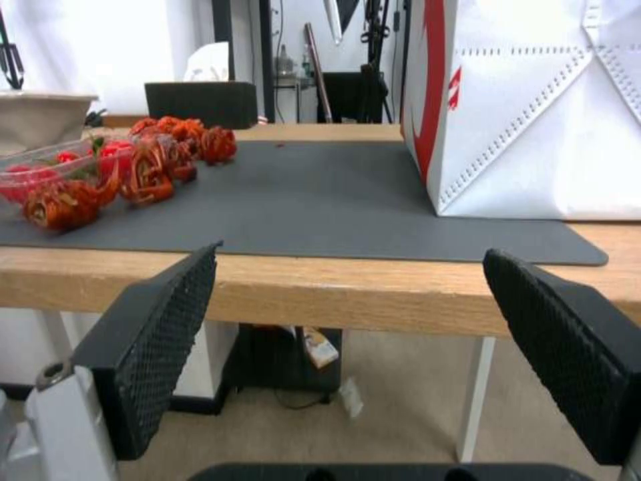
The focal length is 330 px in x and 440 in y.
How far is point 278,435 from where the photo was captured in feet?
3.391

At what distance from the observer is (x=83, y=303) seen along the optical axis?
0.207 metres

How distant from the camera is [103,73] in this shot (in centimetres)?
79.0

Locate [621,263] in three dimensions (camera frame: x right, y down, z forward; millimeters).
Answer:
(187, 11, 198)

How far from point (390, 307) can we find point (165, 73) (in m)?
0.803

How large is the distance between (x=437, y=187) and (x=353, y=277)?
0.118 m

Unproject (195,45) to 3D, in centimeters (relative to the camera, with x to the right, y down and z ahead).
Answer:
(-35.0, -40.9, 89.7)

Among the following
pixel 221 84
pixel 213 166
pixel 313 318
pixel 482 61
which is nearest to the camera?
pixel 313 318

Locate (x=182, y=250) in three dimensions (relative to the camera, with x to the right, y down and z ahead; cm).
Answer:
(-9.7, 0.5, 22.5)

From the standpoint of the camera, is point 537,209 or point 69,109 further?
point 69,109

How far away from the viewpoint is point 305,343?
48.89 inches

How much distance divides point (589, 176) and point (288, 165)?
1.028ft

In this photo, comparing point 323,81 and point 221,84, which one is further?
point 323,81

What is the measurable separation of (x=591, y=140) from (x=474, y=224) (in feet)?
0.307

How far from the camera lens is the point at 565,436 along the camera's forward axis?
996 millimetres

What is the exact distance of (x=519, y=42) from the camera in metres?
0.227

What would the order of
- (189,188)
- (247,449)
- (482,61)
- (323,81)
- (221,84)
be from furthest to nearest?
(323,81)
(247,449)
(221,84)
(189,188)
(482,61)

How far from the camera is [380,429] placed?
104.6cm

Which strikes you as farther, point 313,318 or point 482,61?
point 482,61

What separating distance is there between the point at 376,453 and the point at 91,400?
1.055 metres

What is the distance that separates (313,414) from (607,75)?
41.26 inches

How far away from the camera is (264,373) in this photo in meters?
1.168

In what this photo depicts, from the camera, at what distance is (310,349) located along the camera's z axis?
48.15 inches
